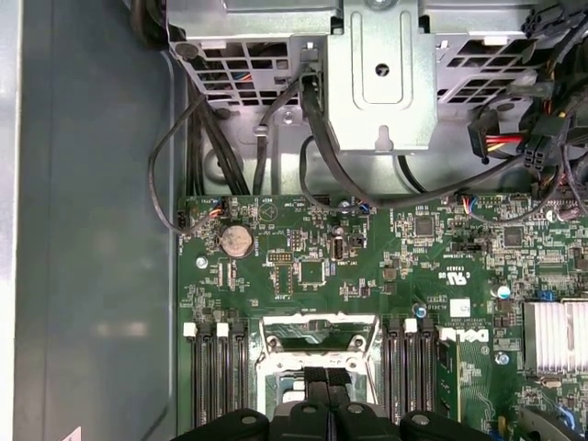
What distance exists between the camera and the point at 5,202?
106 millimetres

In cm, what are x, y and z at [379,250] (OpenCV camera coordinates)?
(5.6, 1.6, 23.8)

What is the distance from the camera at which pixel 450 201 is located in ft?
0.783

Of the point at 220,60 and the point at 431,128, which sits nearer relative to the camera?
the point at 431,128

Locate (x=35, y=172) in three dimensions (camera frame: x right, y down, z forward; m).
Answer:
(-0.083, -0.017, 0.115)

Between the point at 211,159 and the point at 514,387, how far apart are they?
9.97 inches

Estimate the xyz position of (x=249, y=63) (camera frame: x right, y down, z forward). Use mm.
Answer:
(-24, -86, 191)

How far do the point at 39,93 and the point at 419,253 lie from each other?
0.214 metres

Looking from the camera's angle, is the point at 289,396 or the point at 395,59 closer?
the point at 395,59

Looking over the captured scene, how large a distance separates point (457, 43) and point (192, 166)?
178 millimetres

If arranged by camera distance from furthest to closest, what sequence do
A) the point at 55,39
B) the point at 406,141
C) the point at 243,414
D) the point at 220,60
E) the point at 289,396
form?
the point at 289,396 → the point at 220,60 → the point at 406,141 → the point at 55,39 → the point at 243,414

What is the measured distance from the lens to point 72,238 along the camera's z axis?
134 mm

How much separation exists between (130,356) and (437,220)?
198mm

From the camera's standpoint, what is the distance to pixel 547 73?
16.5 cm

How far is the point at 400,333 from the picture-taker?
0.232 meters

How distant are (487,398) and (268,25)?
10.01 inches

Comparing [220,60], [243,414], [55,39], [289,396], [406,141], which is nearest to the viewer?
[243,414]

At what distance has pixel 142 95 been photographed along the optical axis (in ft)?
0.644

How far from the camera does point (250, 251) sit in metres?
0.240

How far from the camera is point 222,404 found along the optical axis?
233 millimetres

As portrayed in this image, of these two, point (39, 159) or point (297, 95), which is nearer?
point (39, 159)

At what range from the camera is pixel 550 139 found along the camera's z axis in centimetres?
15.0

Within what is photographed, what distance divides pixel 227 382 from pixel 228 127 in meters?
0.175
